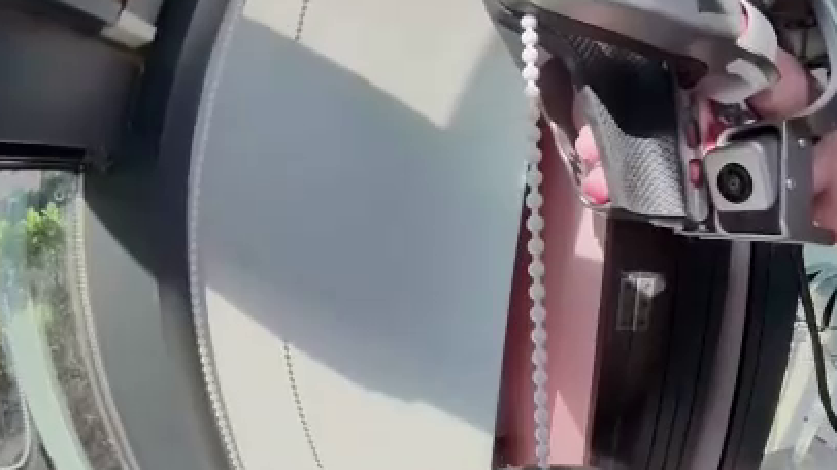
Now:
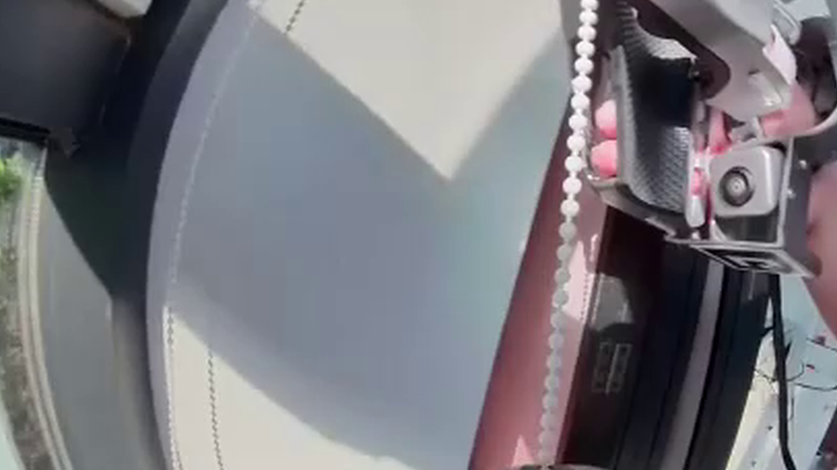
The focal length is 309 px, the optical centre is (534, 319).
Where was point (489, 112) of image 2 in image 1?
[478, 60]
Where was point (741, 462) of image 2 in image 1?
[792, 418]
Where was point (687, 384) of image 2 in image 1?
[724, 330]
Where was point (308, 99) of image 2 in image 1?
[312, 77]
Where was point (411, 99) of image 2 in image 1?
[404, 61]
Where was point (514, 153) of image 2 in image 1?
[507, 95]
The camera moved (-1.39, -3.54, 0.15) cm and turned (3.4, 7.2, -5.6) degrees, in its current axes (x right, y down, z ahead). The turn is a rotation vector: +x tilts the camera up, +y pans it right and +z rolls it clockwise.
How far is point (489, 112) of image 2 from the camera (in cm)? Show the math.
Same point in image 1: (478, 60)
Lens distortion: too large to triangulate
Depth by eye ≈ 17.3 cm
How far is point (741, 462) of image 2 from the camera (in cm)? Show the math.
Same point in image 1: (792, 418)
Lens distortion: too large to triangulate
Depth by eye ≈ 133.3 cm
